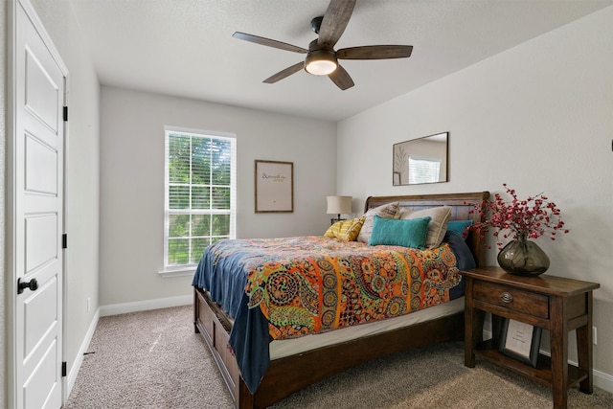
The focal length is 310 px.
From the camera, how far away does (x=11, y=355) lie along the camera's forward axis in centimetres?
122

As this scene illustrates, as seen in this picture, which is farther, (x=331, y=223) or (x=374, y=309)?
(x=331, y=223)

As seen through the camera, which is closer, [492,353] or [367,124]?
[492,353]

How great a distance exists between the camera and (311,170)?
500 centimetres

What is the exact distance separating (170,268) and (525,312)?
3.71m

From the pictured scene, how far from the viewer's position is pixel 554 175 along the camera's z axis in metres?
2.50

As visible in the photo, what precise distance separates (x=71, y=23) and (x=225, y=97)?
6.25ft

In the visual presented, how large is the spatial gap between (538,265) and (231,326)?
2199 millimetres

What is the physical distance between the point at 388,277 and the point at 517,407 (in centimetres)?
108

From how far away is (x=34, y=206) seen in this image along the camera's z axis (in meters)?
1.48

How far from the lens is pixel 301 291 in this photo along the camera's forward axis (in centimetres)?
193

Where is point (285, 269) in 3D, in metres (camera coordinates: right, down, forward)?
(-0.13, 0.40, 1.94)

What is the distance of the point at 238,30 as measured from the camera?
8.30 ft

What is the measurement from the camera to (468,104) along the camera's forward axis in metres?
3.16

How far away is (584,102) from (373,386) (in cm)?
258

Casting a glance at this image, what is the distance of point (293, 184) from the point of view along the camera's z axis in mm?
4820

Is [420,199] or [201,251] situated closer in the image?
[420,199]

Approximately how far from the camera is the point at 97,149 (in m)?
3.42

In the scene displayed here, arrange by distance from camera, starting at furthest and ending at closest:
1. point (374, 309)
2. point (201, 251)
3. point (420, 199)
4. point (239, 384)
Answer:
point (201, 251) > point (420, 199) > point (374, 309) > point (239, 384)

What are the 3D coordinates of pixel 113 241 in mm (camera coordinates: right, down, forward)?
(-2275, 440, 3711)

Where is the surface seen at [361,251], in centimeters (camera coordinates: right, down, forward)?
(45, 38, 255)

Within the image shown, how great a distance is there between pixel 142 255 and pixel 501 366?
12.5ft

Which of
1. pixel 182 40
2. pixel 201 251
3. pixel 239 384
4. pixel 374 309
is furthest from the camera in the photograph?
pixel 201 251
